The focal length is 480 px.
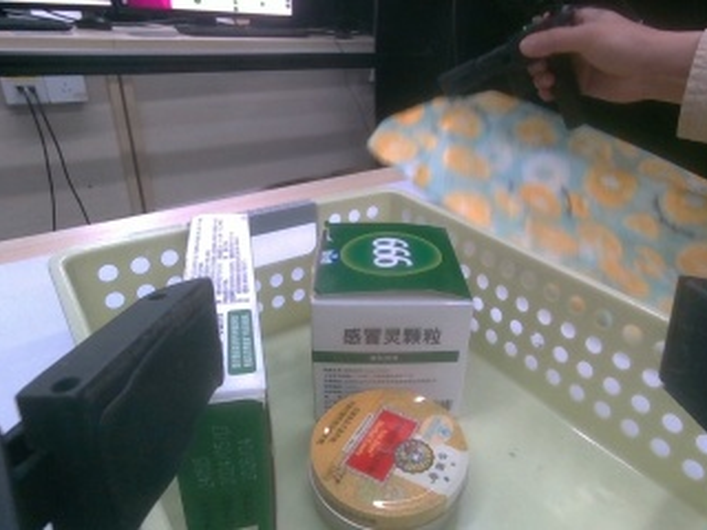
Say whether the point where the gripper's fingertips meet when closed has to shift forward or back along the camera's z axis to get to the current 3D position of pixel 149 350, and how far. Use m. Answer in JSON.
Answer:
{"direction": "back", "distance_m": 0.041}

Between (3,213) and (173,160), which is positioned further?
(173,160)

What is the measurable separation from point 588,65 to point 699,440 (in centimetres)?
34.8

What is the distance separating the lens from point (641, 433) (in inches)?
8.65

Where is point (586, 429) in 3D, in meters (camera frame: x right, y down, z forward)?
(0.124, 0.088, 0.245)

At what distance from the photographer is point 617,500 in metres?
0.214

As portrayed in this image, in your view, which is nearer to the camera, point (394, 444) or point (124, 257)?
point (394, 444)

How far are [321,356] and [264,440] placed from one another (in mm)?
92

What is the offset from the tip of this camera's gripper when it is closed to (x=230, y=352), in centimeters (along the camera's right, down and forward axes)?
(-5.7, 2.0, 4.2)

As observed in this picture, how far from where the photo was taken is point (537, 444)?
9.51 inches

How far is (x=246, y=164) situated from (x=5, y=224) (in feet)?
2.244

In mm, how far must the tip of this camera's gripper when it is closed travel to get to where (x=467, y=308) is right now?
115

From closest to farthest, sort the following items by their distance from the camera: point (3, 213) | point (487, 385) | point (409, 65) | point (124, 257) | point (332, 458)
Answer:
point (332, 458) < point (124, 257) < point (487, 385) < point (3, 213) < point (409, 65)

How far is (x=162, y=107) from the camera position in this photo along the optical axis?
1443 mm

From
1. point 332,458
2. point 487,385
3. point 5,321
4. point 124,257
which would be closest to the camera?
point 332,458

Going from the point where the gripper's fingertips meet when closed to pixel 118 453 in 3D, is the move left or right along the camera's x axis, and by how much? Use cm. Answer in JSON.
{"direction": "left", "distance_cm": 4.8}

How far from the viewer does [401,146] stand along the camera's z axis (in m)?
0.506

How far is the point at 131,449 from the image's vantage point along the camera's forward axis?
0.065 metres

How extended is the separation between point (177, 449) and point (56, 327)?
0.987 feet

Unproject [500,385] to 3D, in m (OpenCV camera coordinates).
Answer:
(0.088, 0.072, 0.280)

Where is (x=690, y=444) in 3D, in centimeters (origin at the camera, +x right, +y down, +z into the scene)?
(15.1, 8.1, 20.2)

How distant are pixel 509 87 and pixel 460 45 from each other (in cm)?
99.6

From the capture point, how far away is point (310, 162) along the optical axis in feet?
5.913

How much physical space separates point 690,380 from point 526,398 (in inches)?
7.80

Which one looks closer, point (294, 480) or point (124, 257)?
point (294, 480)

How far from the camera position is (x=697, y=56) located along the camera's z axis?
36.0 centimetres

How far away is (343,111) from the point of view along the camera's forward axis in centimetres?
179.9
